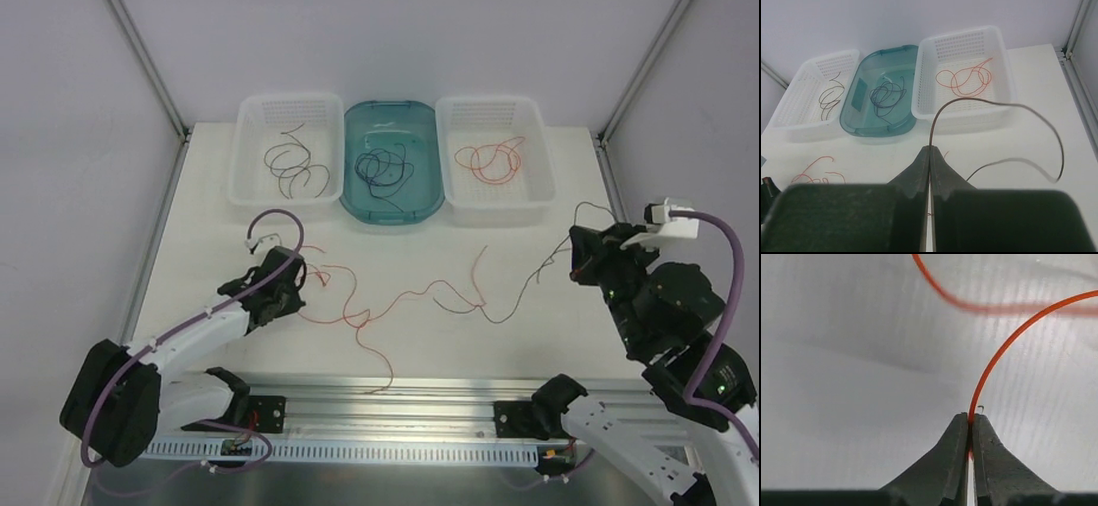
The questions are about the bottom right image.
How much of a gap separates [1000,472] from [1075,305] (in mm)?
94

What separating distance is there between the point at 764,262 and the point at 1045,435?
5.23 inches

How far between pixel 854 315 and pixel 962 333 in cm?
4.3

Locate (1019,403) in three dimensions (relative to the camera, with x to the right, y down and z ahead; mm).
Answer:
(39, 10, 165)

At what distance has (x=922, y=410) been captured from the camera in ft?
0.539

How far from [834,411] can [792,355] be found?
0.027 m

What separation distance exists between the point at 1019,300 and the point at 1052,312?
0.015 m

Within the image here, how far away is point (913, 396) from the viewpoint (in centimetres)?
16.2

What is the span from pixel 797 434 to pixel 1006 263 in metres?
0.110

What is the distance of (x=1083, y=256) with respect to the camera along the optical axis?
0.486 ft

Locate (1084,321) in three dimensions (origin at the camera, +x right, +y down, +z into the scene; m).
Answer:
(0.065, -0.024, 0.156)

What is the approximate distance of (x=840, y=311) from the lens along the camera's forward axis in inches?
5.98

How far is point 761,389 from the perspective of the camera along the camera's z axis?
0.524 ft

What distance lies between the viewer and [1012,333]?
156 mm

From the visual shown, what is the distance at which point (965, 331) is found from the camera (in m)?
0.155

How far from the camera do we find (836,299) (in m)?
0.151

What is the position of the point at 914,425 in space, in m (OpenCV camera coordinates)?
(-0.006, 0.019, 0.166)

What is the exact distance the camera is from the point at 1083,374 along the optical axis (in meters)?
0.162
